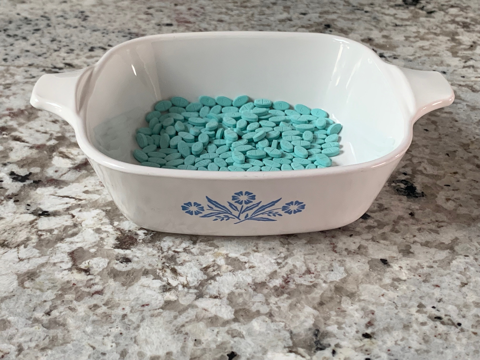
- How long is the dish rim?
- 128 millimeters
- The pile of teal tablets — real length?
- 102 millimeters
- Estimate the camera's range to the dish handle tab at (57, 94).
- 278 millimeters
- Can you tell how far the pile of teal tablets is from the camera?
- 341 millimeters
